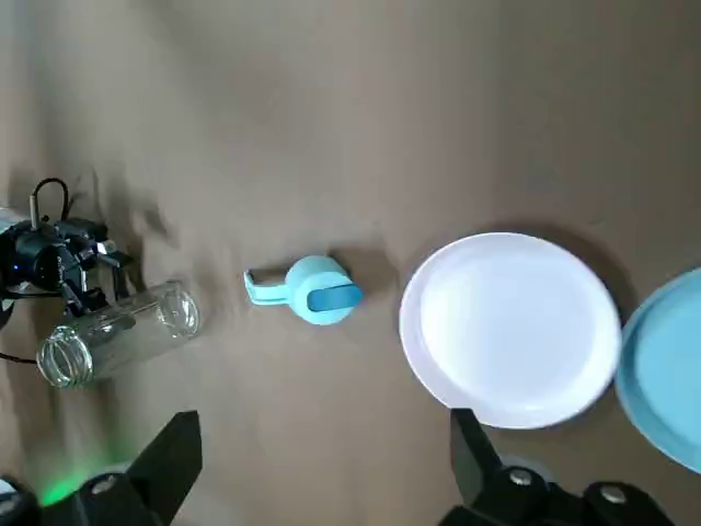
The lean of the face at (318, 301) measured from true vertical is 56°.
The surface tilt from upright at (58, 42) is 90°.
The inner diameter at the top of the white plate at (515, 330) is 0.175 metres.
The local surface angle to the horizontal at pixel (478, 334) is 1°.
